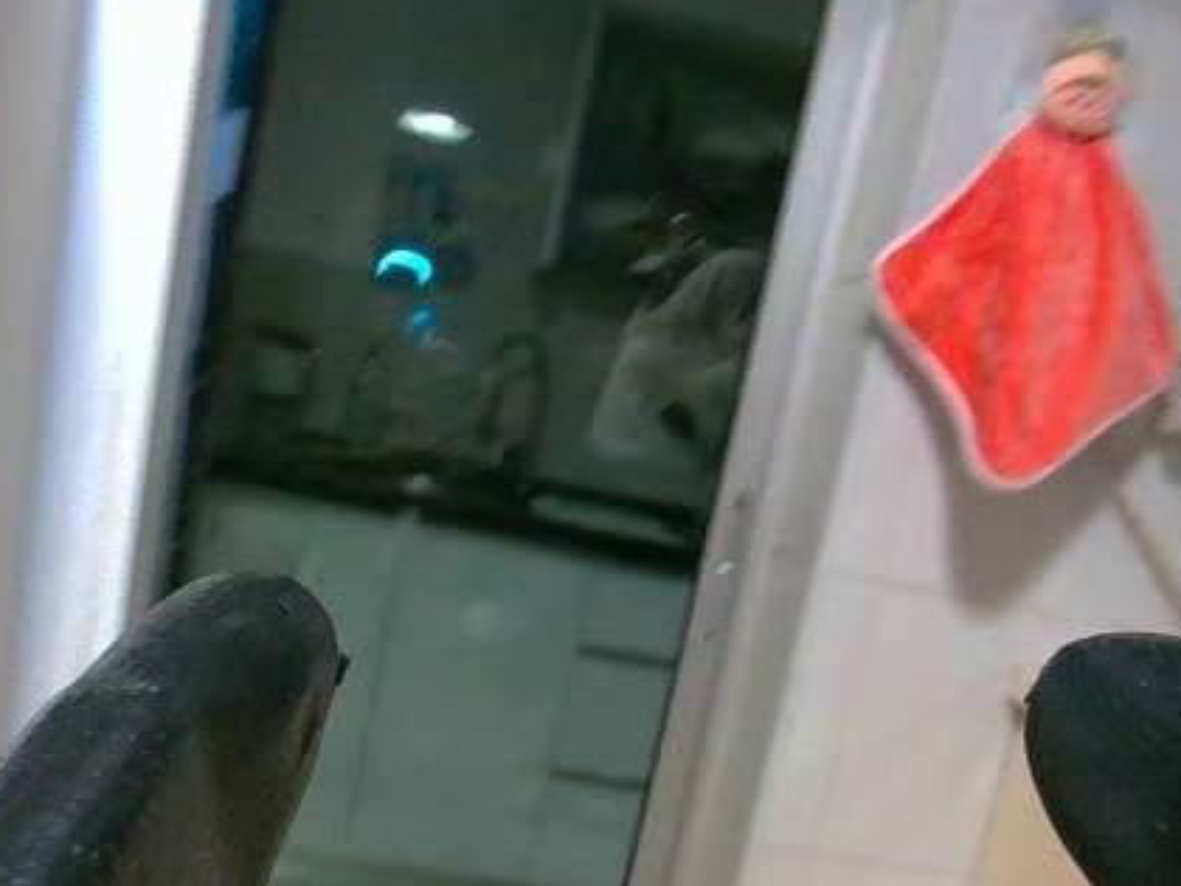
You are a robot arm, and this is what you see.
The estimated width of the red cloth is 226 millimeters.
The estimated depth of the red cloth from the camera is 916 millimeters.
